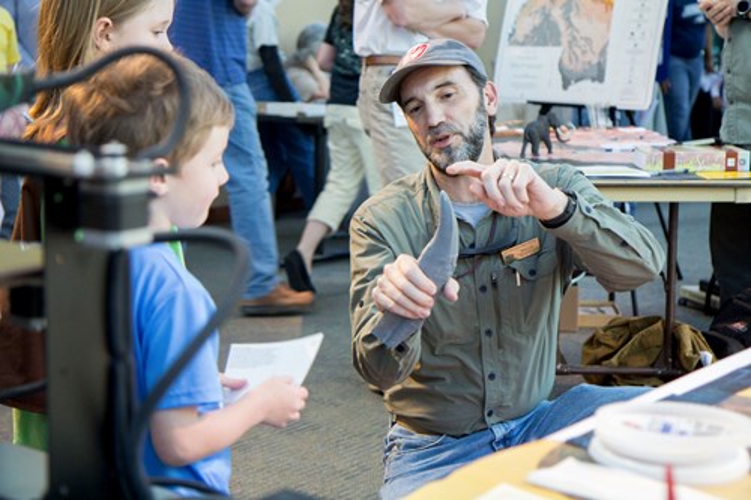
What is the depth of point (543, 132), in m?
3.834
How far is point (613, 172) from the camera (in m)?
3.488
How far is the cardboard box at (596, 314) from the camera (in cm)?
480.9
